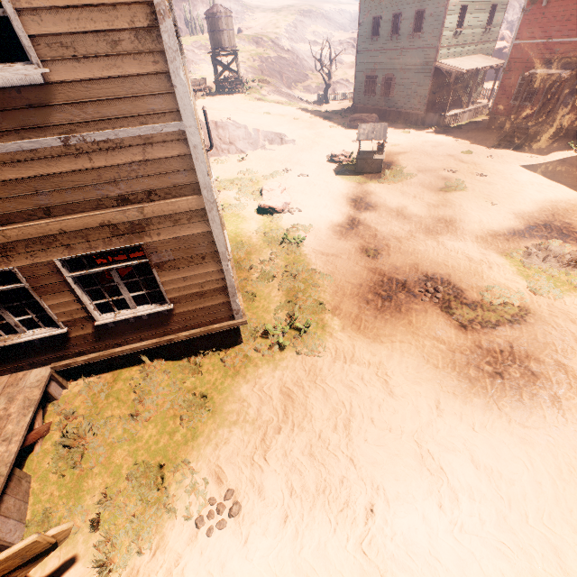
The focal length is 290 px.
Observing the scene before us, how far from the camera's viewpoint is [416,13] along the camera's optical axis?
21.0m

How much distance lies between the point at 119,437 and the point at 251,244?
24.5 ft

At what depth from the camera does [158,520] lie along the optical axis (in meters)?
4.72

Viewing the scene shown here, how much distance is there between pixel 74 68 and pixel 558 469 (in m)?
9.29

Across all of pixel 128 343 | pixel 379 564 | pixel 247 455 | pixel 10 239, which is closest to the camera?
pixel 379 564

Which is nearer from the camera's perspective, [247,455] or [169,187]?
[169,187]

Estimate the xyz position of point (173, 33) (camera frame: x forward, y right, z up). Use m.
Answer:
(3.50, -1.40, 3.09)

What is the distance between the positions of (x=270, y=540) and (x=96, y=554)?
271 cm

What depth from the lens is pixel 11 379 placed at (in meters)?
5.83

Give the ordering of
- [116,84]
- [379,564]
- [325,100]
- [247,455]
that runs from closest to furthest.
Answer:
[116,84] < [379,564] < [247,455] < [325,100]

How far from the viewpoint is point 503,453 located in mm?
5148

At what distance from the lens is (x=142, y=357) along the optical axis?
6.49 meters

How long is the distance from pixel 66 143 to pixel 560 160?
2132 centimetres

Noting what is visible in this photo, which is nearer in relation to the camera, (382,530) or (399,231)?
(382,530)

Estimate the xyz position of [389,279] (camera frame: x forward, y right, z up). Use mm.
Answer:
(9062, 3158, 297)

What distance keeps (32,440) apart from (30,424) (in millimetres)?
442

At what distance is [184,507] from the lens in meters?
4.84

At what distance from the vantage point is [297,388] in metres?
6.39

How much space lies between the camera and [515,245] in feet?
32.3

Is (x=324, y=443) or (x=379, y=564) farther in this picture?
(x=324, y=443)

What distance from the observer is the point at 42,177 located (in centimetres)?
405

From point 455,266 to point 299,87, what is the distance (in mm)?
43271

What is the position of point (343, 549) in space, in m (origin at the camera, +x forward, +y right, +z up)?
(4.30, 0.81, -3.89)
